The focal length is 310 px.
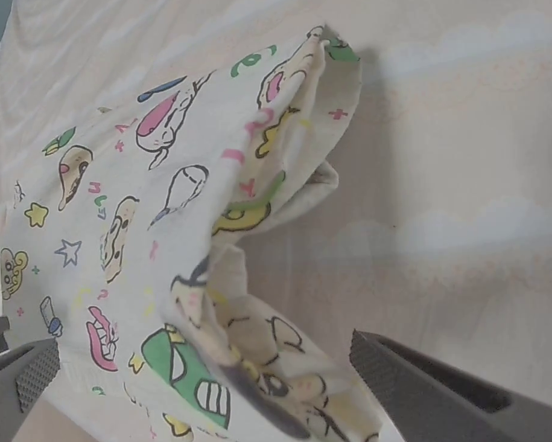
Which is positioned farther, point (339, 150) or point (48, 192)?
point (48, 192)

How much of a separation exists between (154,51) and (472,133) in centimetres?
23.4

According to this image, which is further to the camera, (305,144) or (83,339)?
(83,339)

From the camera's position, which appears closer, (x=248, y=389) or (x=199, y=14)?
(x=248, y=389)

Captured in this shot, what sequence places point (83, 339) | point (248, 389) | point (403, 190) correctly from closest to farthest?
1. point (248, 389)
2. point (403, 190)
3. point (83, 339)

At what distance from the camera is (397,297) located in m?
0.13

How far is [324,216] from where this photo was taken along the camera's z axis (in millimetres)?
146

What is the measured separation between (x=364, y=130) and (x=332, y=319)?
0.08m

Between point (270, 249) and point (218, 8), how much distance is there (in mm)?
172

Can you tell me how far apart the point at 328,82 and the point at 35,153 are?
0.41m

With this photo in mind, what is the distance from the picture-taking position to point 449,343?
11.5cm

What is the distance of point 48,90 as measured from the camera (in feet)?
1.15

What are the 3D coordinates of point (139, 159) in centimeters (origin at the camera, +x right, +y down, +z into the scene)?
(-7.2, -3.3, 15.4)

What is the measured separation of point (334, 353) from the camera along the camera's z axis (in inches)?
5.38

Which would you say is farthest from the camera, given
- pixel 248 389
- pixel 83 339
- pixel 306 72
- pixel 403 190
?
pixel 83 339

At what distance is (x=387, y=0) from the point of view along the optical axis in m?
0.14

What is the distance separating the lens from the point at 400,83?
5.24 inches

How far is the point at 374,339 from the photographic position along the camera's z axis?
0.10 m

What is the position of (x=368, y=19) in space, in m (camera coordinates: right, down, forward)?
(0.052, -0.099, 0.141)

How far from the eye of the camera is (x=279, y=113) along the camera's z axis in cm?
10.1

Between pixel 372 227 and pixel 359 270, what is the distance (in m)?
0.02

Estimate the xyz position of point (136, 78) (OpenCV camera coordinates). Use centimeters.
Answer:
(-11.5, -12.2, 23.1)

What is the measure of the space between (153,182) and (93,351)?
12.9 cm
